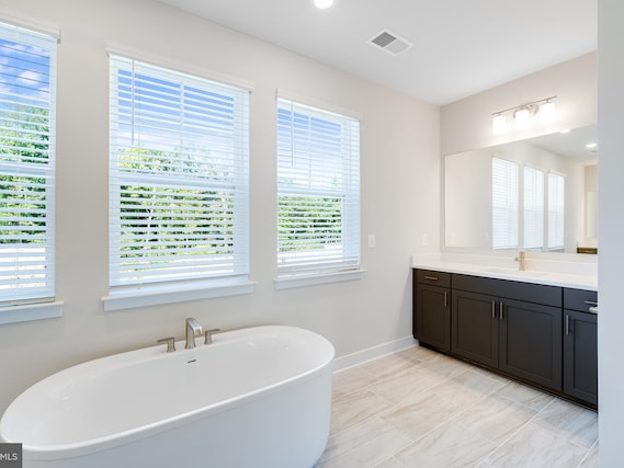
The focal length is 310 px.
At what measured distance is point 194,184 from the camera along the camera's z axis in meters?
2.02

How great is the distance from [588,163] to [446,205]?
1203mm

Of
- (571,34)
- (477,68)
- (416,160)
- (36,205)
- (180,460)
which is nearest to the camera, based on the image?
(180,460)

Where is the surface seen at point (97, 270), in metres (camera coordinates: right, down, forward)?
(-1.22, 0.21, 1.68)

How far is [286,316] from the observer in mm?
2438

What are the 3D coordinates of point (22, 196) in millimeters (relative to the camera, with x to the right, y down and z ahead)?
(-1507, -194, 1517)

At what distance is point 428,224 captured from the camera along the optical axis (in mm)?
3472

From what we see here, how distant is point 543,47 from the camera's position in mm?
2463

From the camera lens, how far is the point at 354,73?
2.82m

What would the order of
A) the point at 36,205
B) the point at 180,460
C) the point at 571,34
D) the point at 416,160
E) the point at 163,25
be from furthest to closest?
the point at 416,160 → the point at 571,34 → the point at 163,25 → the point at 36,205 → the point at 180,460

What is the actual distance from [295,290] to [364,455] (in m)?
1.16

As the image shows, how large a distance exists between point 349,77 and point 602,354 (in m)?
2.58

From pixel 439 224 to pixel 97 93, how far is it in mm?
3355

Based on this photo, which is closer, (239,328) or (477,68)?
(239,328)

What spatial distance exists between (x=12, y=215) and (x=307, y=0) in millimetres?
2055

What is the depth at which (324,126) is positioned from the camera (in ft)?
8.76

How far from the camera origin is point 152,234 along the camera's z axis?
1.87 m

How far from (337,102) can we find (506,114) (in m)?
1.67

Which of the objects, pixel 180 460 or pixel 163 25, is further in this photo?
pixel 163 25

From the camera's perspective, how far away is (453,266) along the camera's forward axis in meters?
3.14

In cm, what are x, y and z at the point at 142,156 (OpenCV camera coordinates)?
(-105, -48, 184)

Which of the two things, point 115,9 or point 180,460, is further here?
point 115,9

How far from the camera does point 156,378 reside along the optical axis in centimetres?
165
